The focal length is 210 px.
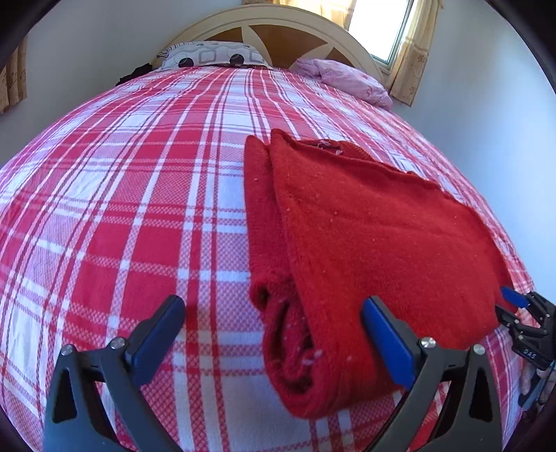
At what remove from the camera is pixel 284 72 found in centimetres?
94.1

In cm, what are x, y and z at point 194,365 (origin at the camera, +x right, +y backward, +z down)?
(-3.9, -8.8, 6.4)

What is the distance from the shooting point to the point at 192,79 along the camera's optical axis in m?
0.518

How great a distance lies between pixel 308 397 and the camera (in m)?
0.068

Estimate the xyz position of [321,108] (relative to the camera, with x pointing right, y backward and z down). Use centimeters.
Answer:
(13.1, -47.3, -33.6)

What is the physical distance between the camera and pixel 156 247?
4.98 inches

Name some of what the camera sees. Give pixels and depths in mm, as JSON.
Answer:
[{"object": "folded red sweater", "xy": [365, 243], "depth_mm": 138}]

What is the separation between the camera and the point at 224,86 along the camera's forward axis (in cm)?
47.9

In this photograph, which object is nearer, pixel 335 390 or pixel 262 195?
pixel 335 390

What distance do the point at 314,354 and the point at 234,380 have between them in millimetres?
45

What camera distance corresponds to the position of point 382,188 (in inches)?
8.59

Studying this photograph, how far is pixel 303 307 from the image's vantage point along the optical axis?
86 millimetres

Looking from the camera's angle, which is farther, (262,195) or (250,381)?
(262,195)

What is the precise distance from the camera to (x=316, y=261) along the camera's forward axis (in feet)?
0.354

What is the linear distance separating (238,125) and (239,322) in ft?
0.835

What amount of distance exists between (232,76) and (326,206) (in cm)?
76.2

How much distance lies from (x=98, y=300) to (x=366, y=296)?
6.21 inches

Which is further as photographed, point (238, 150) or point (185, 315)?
point (238, 150)
